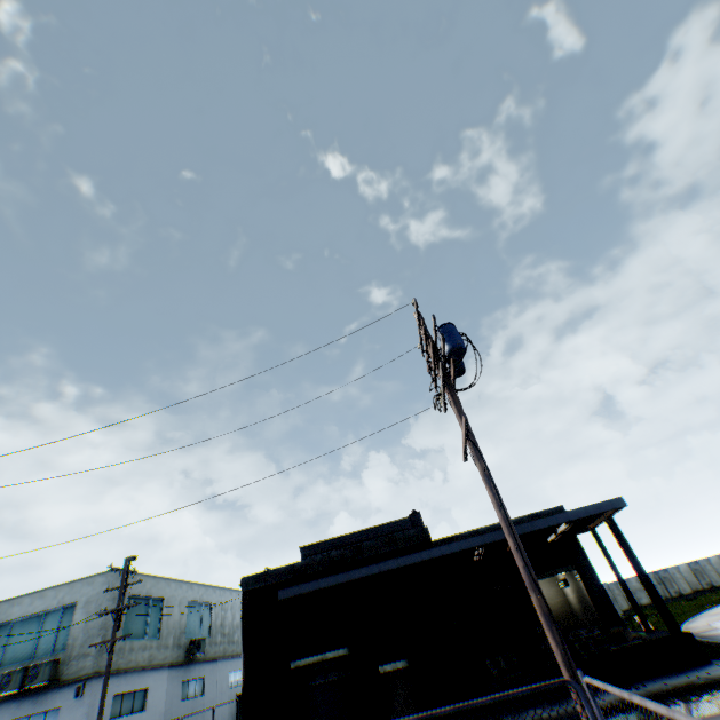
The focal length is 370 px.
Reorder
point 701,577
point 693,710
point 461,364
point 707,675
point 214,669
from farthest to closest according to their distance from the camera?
point 701,577, point 214,669, point 707,675, point 693,710, point 461,364

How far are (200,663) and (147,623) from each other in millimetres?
7128

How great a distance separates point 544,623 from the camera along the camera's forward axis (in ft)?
19.3

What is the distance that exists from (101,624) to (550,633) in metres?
26.0

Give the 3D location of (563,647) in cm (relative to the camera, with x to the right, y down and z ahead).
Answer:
(314, 442, 561)

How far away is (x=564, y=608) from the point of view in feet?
80.0

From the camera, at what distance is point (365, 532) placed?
2206cm

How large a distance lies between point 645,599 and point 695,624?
82.5 feet

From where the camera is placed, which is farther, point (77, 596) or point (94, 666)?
point (77, 596)

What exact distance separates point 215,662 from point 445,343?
3527cm

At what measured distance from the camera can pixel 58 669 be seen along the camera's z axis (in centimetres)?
2032

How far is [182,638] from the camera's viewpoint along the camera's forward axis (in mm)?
26722

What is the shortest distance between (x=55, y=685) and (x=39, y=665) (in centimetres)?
138

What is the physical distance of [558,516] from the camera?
16291 millimetres

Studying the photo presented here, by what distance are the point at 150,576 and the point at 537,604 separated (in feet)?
93.1

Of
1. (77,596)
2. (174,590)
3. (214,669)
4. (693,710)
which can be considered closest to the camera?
(693,710)

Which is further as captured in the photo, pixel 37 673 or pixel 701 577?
pixel 701 577

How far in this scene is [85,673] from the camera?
1993 cm

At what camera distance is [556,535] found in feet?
61.1

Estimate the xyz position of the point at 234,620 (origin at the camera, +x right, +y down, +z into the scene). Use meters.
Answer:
(-11.41, 23.90, 33.49)

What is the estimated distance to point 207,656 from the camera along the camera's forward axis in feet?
94.3

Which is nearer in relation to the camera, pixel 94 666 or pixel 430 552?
pixel 430 552

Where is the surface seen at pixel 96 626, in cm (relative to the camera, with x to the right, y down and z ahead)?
(-1511, 1542, 2118)
